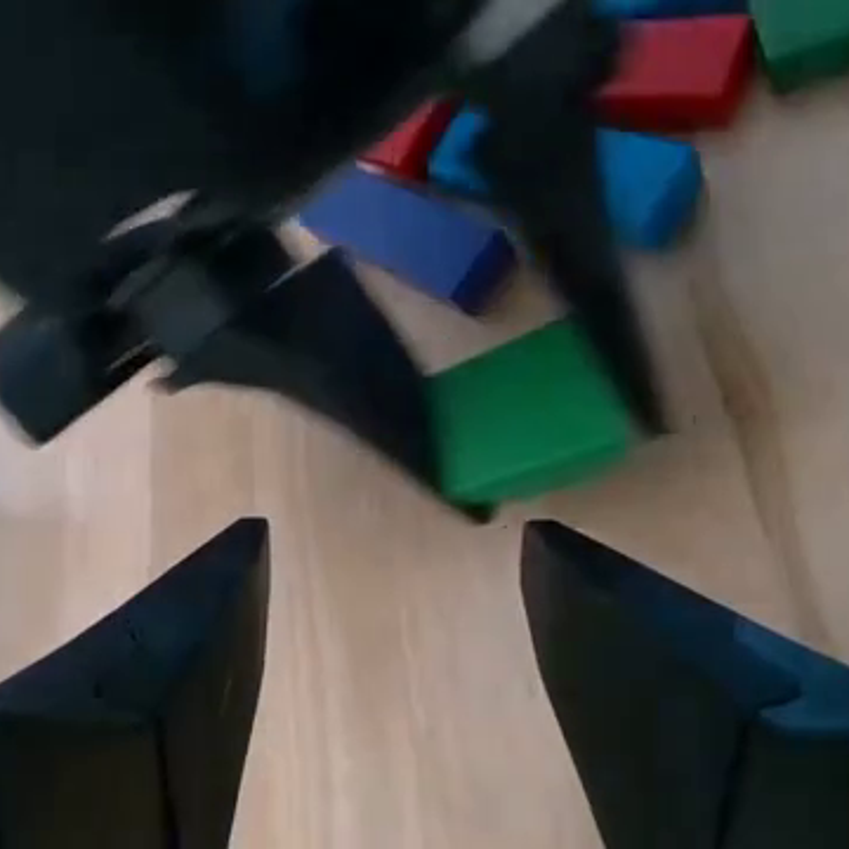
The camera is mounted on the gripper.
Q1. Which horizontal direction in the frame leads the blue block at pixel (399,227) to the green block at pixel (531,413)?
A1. right

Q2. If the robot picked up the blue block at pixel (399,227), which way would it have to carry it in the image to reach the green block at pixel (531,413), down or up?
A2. down

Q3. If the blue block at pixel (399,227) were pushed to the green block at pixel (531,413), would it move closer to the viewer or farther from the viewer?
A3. closer

